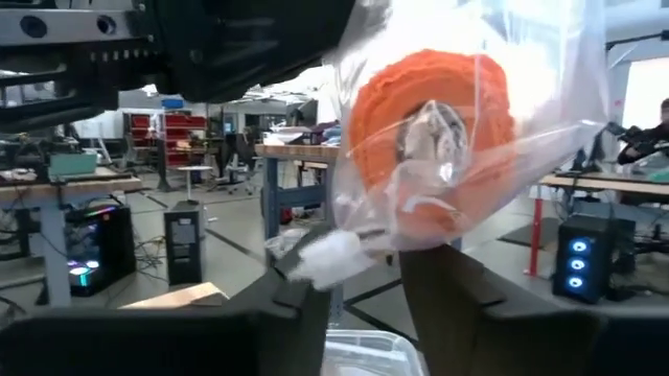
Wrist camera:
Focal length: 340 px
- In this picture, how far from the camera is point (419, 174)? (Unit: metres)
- 0.082 metres
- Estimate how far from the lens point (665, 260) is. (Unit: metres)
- 2.865 metres
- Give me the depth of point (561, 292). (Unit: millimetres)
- 2310 millimetres
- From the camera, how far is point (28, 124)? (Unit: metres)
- 0.110 metres
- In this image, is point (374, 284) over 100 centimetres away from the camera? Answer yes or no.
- Yes
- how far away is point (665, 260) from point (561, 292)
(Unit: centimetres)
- 137.2 centimetres
